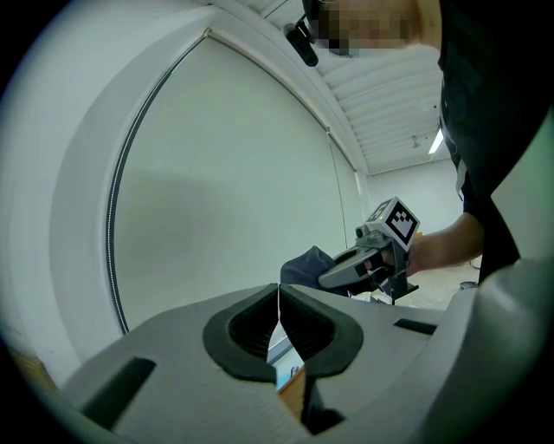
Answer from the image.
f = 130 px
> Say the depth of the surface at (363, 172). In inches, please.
About 109.9 inches from the camera.
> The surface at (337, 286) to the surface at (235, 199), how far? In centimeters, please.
About 41.9 centimeters apart.
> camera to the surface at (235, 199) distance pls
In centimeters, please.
46.9 centimeters or so.
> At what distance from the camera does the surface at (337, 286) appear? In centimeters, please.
Maybe 19.2 centimeters.
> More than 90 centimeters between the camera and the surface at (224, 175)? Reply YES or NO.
NO.
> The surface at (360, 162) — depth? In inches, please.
103.3 inches from the camera.
